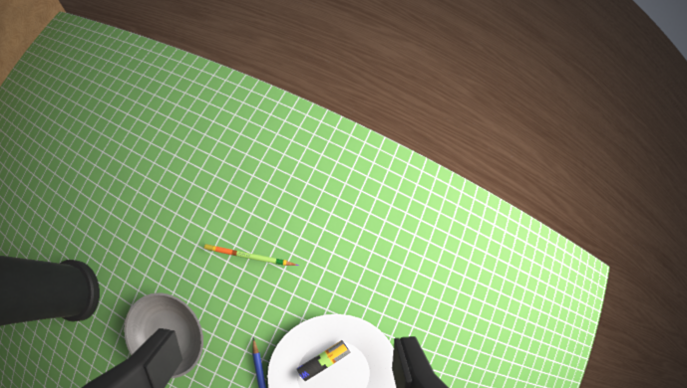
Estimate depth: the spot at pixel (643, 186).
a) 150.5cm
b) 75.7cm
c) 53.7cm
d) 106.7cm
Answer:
a) 150.5cm
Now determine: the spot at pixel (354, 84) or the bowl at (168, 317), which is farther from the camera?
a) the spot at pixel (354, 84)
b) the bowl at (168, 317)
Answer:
a) the spot at pixel (354, 84)
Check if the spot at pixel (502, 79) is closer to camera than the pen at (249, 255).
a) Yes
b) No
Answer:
b) No
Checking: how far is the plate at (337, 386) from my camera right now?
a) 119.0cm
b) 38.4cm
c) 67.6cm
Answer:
b) 38.4cm
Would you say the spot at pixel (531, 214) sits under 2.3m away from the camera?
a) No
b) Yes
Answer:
b) Yes
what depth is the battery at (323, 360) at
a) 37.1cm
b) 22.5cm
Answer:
a) 37.1cm
